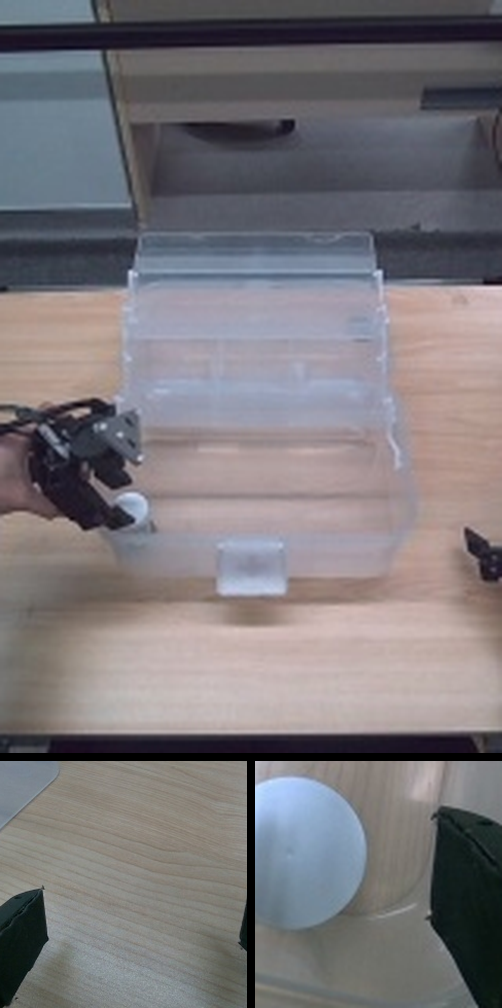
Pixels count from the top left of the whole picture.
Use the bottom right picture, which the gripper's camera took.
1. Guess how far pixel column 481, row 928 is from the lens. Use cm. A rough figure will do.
The depth is 9 centimeters.
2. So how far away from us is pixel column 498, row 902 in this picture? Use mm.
It's about 83 millimeters away.
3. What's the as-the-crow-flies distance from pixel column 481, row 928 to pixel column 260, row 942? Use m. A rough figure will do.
Around 0.12 meters.
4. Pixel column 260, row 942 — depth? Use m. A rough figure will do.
About 0.19 meters.
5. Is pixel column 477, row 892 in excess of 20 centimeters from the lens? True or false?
false
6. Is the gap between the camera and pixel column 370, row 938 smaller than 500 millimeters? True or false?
true
